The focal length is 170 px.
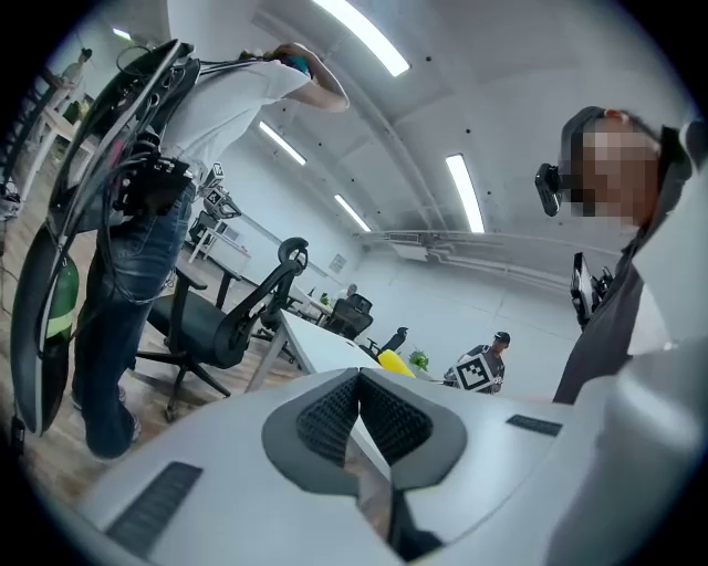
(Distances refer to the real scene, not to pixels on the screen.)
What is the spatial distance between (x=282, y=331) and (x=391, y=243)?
12.172 ft

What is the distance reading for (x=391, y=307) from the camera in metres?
3.872

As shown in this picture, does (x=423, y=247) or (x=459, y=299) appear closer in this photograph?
(x=459, y=299)

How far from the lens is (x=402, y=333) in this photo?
9.657 feet

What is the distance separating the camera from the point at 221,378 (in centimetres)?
92.7

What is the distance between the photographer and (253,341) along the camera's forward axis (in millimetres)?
1768

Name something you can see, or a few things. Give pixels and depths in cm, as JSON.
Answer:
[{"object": "cob", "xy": [397, 364], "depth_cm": 37.3}]

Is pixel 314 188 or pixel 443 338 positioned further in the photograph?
pixel 314 188

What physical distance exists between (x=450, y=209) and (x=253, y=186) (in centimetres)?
449.8

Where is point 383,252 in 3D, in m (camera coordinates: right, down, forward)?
(0.829, -1.023, 5.068)

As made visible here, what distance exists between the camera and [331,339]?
2.937 ft

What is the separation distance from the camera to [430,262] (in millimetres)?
3809

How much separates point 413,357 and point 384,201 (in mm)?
3543

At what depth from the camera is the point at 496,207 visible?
2.224 m

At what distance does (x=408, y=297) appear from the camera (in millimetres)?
3712

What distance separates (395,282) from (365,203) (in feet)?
7.004

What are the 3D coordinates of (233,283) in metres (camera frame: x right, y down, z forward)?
(-2.549, -0.044, 3.035)

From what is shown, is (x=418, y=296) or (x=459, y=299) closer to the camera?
(x=459, y=299)
